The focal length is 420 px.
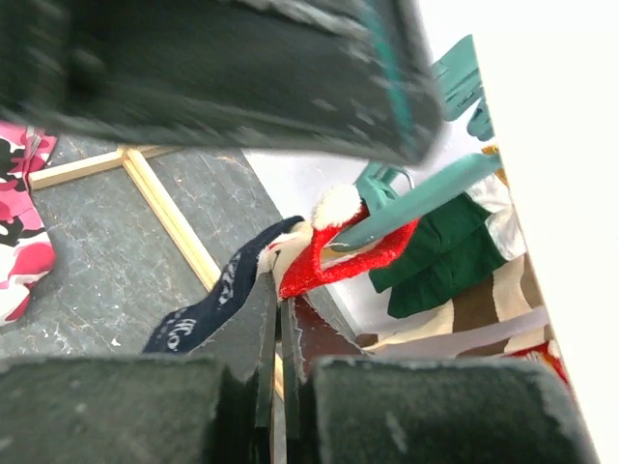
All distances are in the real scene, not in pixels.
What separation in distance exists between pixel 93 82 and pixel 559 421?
69 mm

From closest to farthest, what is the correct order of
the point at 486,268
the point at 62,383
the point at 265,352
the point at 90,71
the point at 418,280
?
the point at 62,383 → the point at 90,71 → the point at 265,352 → the point at 486,268 → the point at 418,280

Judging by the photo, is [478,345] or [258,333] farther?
[478,345]

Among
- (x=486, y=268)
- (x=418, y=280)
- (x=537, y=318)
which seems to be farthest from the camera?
(x=418, y=280)

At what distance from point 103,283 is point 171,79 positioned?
0.520m

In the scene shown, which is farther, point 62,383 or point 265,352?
point 265,352

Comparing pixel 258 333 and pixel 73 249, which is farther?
pixel 73 249

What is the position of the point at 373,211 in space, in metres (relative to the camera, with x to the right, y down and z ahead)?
(0.019, -0.006, 0.124)

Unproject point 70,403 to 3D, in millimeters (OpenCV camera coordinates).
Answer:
(-18, 13, 31)

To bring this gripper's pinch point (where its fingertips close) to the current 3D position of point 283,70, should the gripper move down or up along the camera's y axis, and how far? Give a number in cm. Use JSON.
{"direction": "up", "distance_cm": 4.6}

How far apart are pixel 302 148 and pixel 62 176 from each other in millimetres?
570

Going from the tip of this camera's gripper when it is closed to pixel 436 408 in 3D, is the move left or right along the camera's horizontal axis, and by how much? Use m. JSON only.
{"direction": "right", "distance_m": 0.020}

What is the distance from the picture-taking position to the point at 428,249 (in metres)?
0.548

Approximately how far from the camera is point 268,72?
74mm

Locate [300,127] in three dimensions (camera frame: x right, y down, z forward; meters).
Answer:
(-0.002, -0.020, 0.082)

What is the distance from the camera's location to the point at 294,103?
0.079 m

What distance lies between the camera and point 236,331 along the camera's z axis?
9.1cm

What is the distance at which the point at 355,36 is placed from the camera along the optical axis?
7.6 centimetres

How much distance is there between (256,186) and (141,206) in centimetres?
21.8

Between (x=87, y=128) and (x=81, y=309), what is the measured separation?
509mm

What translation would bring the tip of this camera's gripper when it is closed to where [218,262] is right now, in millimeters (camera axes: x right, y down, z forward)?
(-128, 29, 483)

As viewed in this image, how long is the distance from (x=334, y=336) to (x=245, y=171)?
0.690 m

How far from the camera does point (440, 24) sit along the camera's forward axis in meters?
0.520

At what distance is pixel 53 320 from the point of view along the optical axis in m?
0.468

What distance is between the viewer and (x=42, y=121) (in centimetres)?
5.4

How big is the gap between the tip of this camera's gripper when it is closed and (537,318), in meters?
0.416

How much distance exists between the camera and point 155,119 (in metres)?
0.066
